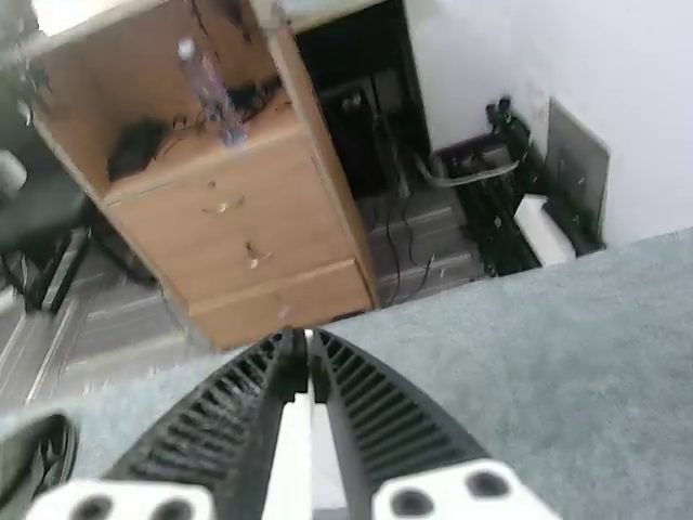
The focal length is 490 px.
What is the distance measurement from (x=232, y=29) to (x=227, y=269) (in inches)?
21.86

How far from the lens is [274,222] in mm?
1159

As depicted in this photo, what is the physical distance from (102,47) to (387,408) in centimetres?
115.8

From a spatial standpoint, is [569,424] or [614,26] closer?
[569,424]

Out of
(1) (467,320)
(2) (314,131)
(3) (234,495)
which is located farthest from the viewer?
(2) (314,131)

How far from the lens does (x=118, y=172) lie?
1132mm

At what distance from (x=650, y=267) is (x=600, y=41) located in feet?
1.894

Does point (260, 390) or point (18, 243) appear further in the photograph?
point (18, 243)

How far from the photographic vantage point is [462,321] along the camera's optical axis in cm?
43.9

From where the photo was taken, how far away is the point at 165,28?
1025 millimetres

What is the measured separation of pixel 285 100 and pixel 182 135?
0.262 m

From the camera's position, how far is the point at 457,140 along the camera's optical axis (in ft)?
4.707

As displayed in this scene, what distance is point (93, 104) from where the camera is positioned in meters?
1.100

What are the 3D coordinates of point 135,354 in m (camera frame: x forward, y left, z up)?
(1.621, 0.671, -0.330)

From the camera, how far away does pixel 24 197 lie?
1626mm

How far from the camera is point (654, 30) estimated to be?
667mm

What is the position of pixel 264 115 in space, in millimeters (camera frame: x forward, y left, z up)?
(1089, 167, 307)

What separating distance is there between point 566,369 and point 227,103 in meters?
0.850

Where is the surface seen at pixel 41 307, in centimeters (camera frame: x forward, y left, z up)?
(191.9, 116.0, -20.5)

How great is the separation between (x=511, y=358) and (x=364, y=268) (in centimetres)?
91.6

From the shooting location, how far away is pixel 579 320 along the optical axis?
0.391m

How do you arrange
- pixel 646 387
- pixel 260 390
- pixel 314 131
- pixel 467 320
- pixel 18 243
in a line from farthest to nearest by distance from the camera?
pixel 18 243, pixel 314 131, pixel 467 320, pixel 646 387, pixel 260 390

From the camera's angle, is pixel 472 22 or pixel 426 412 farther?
pixel 472 22
